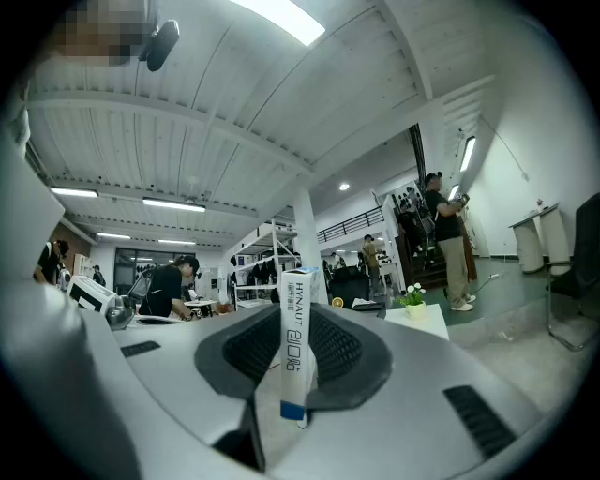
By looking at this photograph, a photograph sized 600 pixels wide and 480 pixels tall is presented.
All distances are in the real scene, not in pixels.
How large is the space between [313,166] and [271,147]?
0.835 meters

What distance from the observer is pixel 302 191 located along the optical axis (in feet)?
8.216

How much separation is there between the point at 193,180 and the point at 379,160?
7.631m

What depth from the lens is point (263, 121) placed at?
145.7 cm

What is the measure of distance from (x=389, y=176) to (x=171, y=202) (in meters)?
8.241

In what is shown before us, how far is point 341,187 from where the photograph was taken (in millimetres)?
7560

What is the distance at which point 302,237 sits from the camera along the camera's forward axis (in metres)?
2.306

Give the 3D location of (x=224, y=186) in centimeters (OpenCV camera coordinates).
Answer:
(-144.1, -99.1, 250.1)

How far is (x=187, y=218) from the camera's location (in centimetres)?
335.3

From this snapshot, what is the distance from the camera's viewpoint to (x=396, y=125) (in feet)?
4.353

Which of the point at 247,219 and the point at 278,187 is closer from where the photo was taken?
the point at 278,187

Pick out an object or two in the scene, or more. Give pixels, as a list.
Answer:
- box [297,348]

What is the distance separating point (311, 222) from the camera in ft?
7.833

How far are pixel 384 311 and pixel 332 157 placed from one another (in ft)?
7.103

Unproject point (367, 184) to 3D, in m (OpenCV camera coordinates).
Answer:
(3.644, -2.794, 6.843)

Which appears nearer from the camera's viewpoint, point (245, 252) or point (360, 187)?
point (245, 252)

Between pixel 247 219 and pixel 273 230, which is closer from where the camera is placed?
pixel 273 230

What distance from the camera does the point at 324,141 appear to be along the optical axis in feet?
6.105
